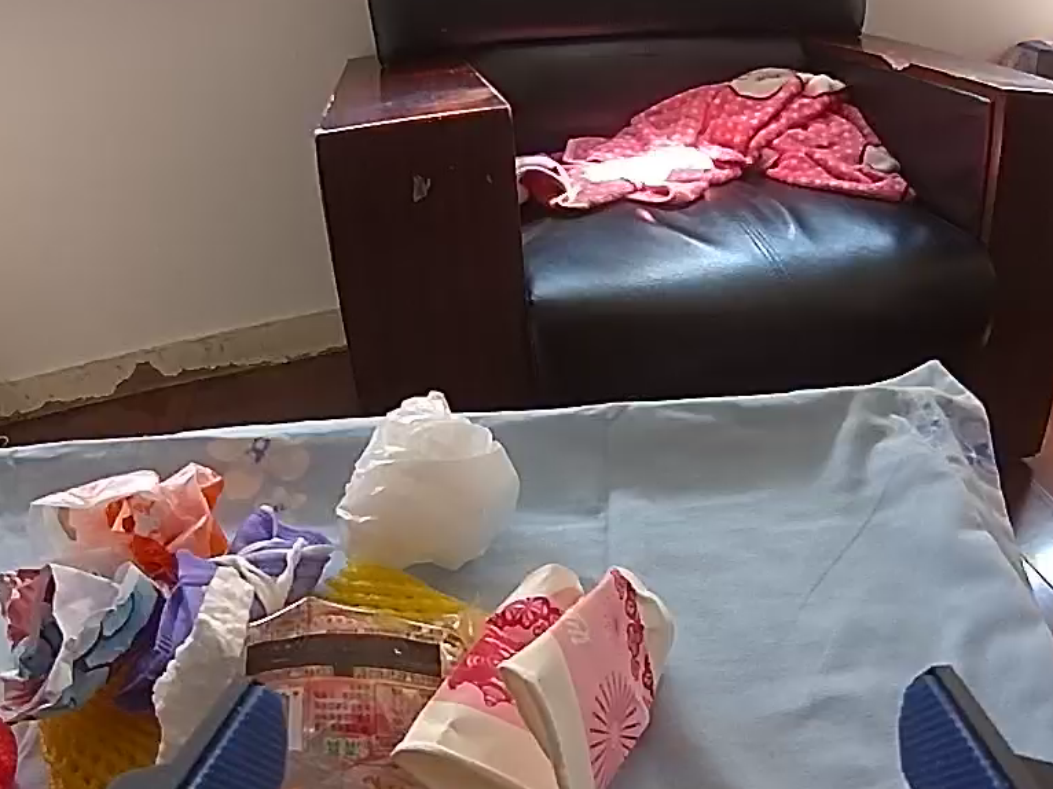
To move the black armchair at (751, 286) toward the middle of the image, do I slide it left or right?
left
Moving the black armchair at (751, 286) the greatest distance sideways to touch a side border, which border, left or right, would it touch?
left
